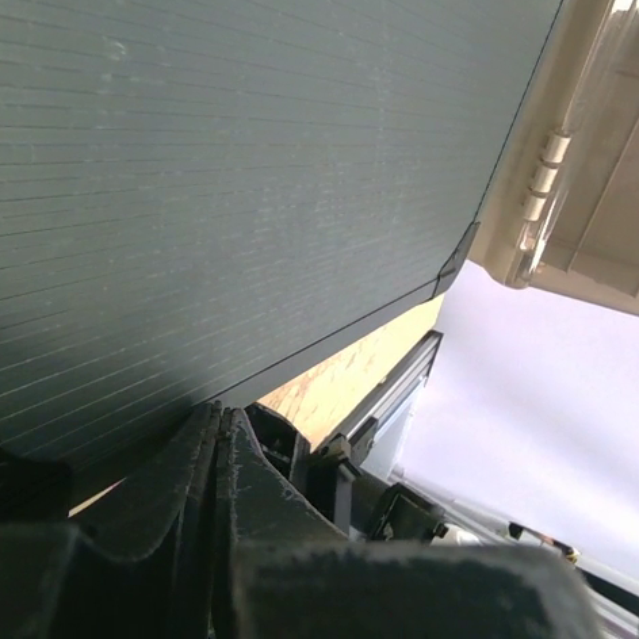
measured fingertip distance to the ribbed case at <182, 192>: 6cm.
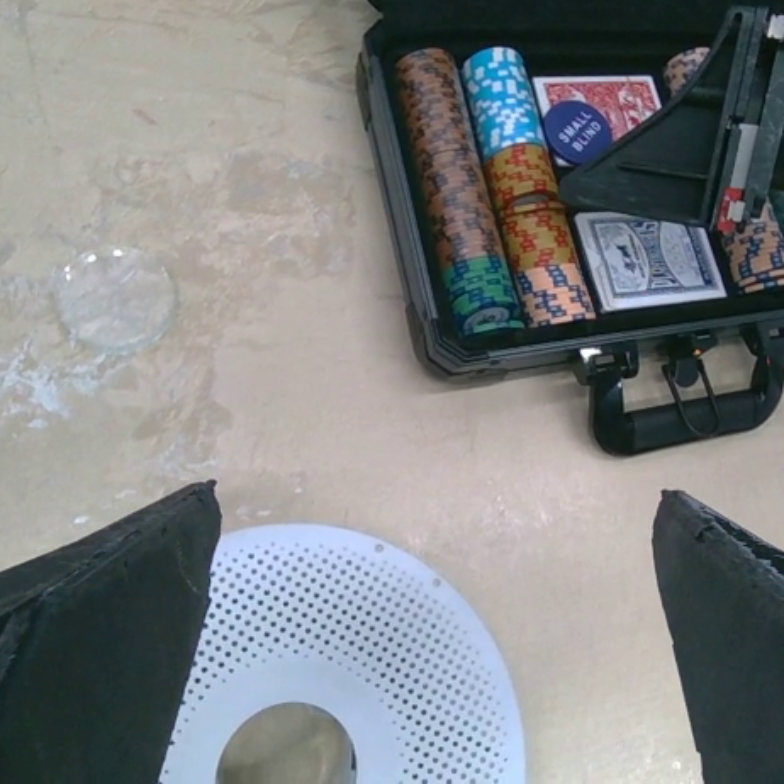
measured fingertip distance to the chip rows: 30cm.
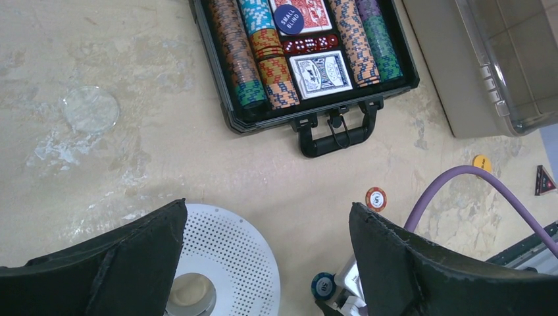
measured fingertip distance to the orange chip: 35cm.
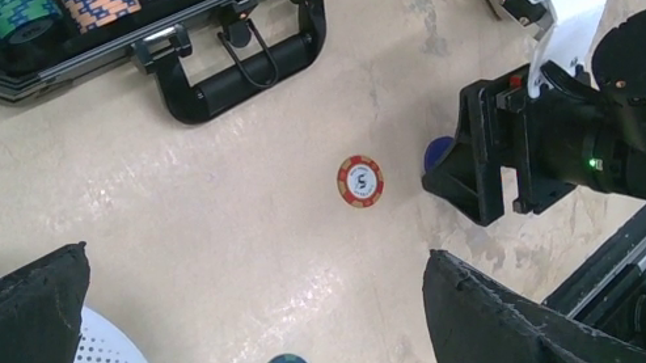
measured fingertip distance to the briefcase: 21cm.
